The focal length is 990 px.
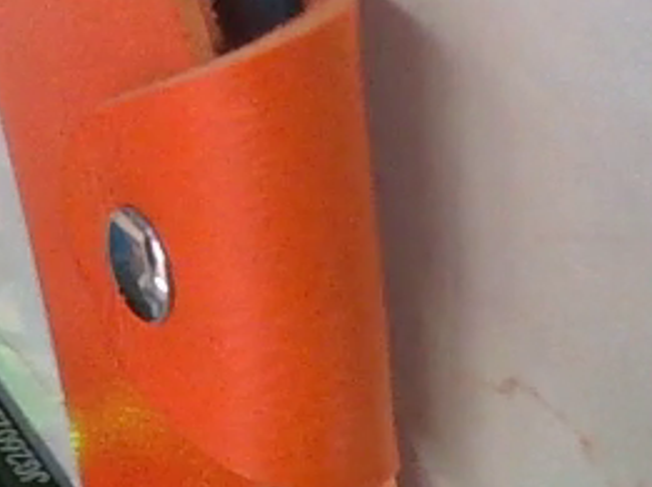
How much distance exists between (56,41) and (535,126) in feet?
0.153

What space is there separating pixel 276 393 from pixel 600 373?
25 mm

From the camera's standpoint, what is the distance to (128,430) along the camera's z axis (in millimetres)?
108

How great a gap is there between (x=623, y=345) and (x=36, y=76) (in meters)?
0.065

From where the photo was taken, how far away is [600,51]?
0.069 meters

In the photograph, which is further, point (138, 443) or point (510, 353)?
point (138, 443)

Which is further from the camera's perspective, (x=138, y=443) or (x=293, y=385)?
(x=138, y=443)

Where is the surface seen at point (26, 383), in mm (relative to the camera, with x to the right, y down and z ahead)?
(-67, 31, 213)

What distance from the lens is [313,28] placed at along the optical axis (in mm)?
65

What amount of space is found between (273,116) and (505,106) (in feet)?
0.066

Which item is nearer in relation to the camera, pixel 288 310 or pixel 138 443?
pixel 288 310

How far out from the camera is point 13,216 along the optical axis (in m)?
0.181

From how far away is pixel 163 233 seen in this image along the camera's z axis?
0.243 feet

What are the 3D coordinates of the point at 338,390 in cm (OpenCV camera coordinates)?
(0.1, 1.1, 7.3)

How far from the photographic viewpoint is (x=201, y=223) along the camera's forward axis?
0.070 metres

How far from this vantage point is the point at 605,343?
7.5 centimetres

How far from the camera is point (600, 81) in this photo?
6.9 cm

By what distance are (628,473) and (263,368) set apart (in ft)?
0.097

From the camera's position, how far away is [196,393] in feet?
0.253

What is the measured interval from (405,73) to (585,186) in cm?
1.9

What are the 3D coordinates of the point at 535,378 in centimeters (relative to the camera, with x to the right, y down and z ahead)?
(1.7, 1.1, 8.2)
